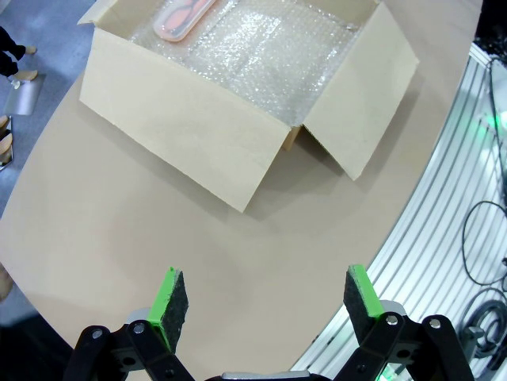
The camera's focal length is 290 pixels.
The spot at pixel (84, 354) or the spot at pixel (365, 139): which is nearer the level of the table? The spot at pixel (365, 139) is lower.
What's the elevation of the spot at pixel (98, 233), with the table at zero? It's 0.000 m up.
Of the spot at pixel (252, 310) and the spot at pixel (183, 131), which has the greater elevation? The spot at pixel (183, 131) is higher.
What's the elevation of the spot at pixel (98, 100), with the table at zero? It's 0.038 m up.
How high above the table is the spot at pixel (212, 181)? It's 0.039 m up.
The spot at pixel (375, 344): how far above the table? Its height is 0.318 m.
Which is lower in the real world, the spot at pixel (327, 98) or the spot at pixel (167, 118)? It's the spot at pixel (167, 118).
